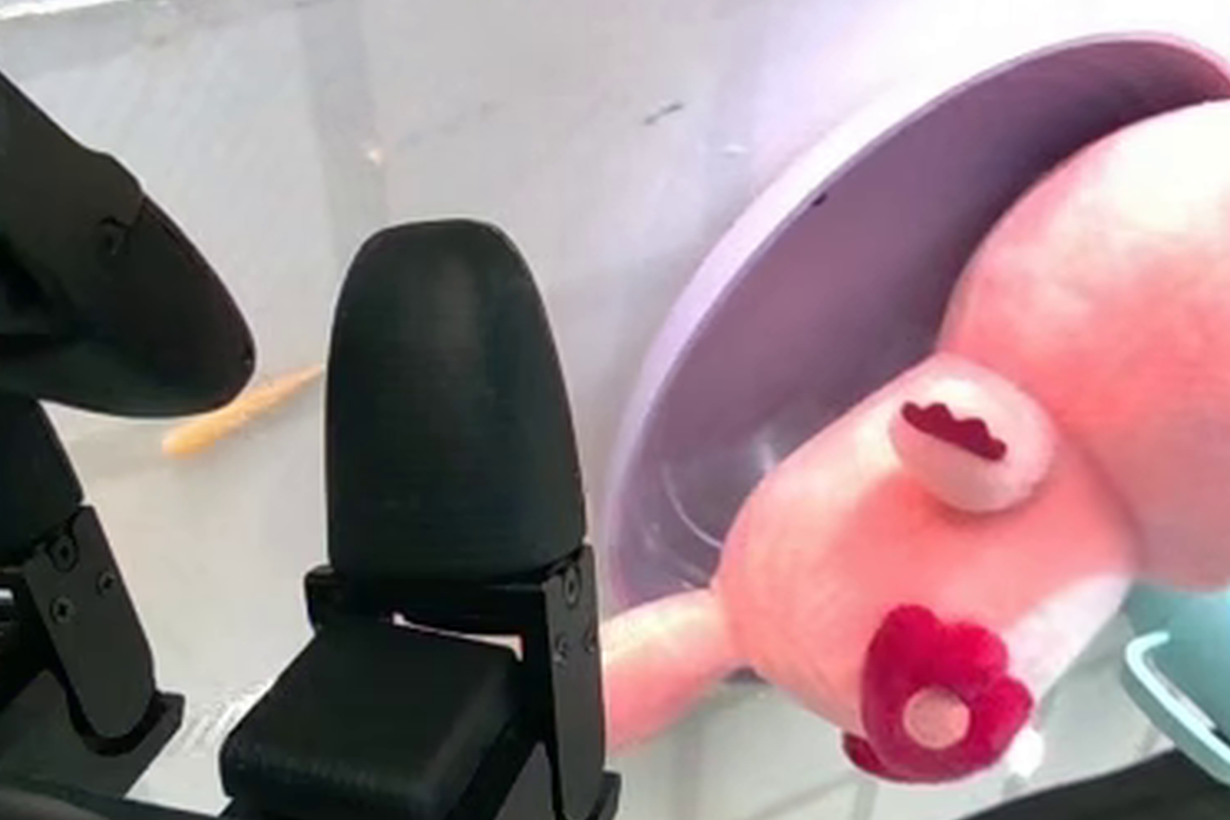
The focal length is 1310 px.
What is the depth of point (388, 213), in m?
0.27
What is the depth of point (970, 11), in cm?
29.8
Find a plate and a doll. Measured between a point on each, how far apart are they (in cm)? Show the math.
Plate: at (758, 338), depth ≈ 32.8 cm
Doll: at (1122, 368), depth ≈ 26.3 cm
Offset in the image plane ≈ 6.1 cm
Depth offset = 32.8 - 26.3 = 6.5 cm
Total distance = √(offset in the image plane² + depth offset²) = √(6.1² + 6.5²) = 8.9 cm
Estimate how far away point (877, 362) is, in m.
0.35
